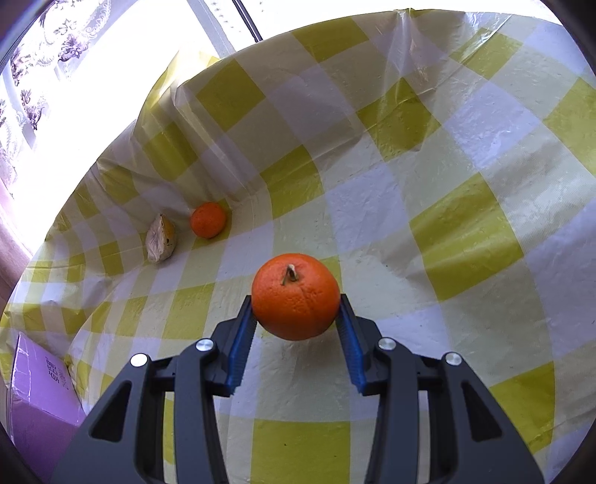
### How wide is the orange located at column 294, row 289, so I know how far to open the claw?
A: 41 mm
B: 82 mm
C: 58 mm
A

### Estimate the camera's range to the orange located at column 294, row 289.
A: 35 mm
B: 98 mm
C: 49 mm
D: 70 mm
B

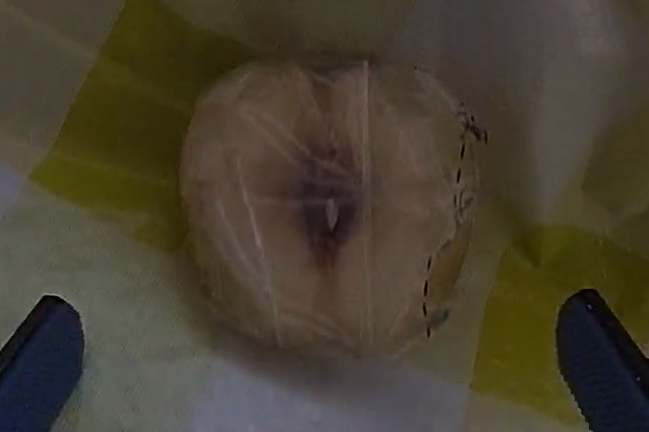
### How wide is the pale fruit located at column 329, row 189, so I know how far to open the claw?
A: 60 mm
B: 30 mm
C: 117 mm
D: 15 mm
A

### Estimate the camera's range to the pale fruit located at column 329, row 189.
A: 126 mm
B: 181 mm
A

